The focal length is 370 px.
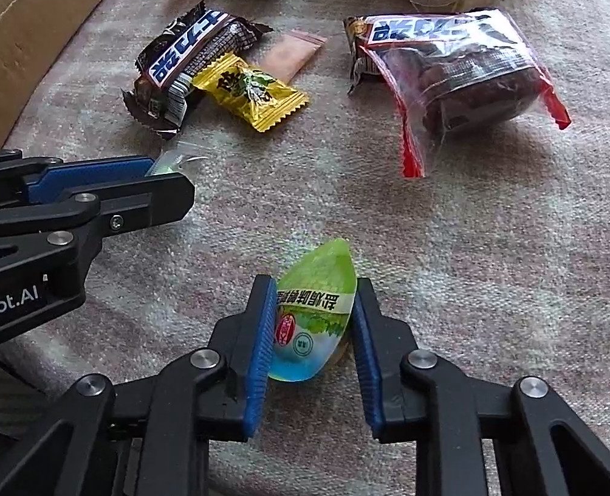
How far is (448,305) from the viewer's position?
12.4 centimetres

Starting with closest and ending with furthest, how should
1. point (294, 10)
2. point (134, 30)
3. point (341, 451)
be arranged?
point (341, 451) < point (294, 10) < point (134, 30)

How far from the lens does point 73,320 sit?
14.9 cm

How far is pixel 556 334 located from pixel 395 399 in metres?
0.081

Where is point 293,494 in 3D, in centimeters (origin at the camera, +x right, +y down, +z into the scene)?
(-0.4, 9.1, 11.6)

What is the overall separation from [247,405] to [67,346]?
0.401ft

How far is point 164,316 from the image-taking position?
0.465 ft

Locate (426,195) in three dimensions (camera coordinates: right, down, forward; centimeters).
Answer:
(4.6, -1.9, 13.5)

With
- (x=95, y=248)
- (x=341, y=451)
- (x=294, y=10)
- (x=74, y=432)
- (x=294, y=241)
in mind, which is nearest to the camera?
(x=74, y=432)

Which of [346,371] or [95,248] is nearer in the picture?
[95,248]

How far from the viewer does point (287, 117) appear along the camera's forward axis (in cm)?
15.4

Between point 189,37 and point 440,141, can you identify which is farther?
point 189,37

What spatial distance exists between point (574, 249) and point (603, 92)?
3.46 inches

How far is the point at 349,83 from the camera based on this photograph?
0.509 ft

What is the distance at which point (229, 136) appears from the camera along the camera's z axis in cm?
15.7

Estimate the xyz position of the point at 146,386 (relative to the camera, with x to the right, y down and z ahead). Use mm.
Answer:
(-36, 33, 78)

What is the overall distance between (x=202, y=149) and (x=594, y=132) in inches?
7.09

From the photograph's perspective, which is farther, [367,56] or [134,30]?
[134,30]

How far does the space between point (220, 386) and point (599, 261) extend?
0.139 metres

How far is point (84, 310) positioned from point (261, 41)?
0.159 metres

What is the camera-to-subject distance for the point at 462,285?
0.407 feet

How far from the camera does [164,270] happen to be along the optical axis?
146 millimetres

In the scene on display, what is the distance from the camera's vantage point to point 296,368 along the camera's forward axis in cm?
10.9
